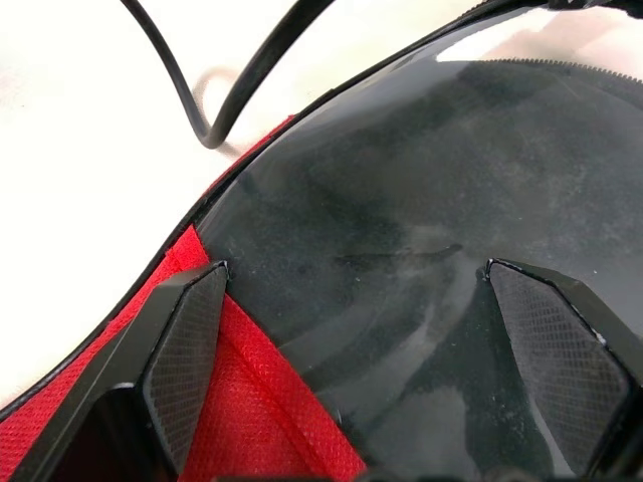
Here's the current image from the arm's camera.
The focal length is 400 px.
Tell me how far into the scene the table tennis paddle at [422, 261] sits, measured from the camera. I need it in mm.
~110mm
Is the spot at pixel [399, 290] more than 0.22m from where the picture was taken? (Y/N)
N
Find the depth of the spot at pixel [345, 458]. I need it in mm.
~81mm
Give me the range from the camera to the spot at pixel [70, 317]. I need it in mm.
~106mm
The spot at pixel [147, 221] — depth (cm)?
~12.5cm
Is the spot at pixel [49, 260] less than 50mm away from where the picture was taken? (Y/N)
N
